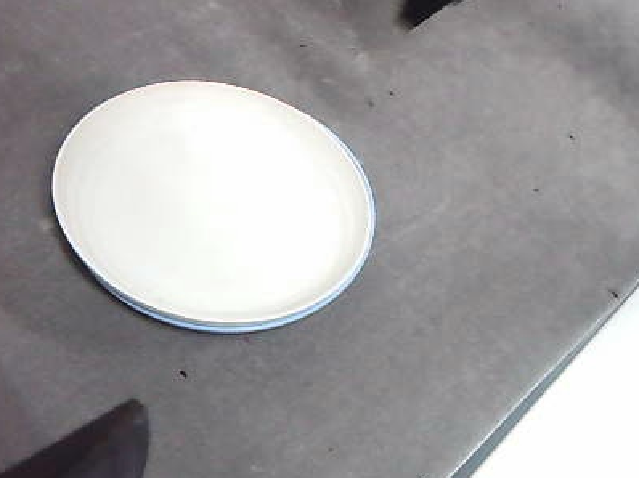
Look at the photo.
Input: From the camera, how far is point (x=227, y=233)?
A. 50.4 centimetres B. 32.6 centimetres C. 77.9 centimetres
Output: A. 50.4 centimetres
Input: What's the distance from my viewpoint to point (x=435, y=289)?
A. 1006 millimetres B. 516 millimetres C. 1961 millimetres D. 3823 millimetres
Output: B. 516 millimetres
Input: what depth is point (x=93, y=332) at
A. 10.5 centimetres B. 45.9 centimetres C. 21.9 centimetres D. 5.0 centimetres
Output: B. 45.9 centimetres
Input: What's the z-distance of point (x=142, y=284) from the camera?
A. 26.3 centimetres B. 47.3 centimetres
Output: B. 47.3 centimetres
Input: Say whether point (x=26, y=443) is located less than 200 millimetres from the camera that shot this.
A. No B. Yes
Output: A. No
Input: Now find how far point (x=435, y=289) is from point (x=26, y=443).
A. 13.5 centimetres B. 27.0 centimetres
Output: B. 27.0 centimetres
